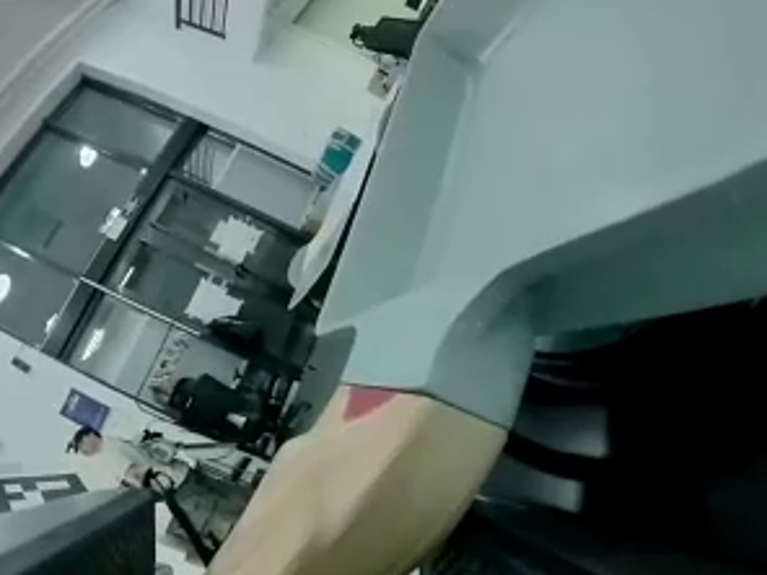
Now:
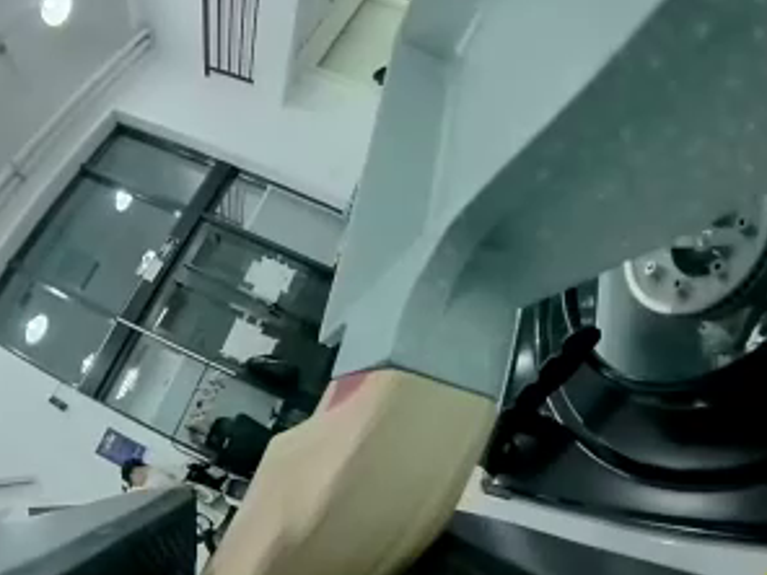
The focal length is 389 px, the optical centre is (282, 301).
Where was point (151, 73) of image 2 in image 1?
[118, 24]
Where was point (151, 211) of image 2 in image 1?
[116, 167]
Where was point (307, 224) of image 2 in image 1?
[276, 184]
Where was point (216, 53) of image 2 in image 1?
[188, 6]
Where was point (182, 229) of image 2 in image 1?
[148, 186]
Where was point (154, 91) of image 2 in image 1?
[121, 43]
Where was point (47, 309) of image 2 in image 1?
[10, 269]
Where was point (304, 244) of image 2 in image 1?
[272, 205]
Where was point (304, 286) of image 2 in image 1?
[271, 247]
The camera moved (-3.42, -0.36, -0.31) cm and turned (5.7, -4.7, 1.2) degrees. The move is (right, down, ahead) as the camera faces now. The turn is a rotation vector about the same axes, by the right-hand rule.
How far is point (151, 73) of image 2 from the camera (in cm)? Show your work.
Same point in image 1: (118, 24)
Lens distortion: too large to triangulate
Depth ≈ 543.0 cm
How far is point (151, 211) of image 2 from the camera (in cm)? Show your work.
Same point in image 1: (116, 167)
Lens distortion: too large to triangulate
Depth ≈ 501.7 cm
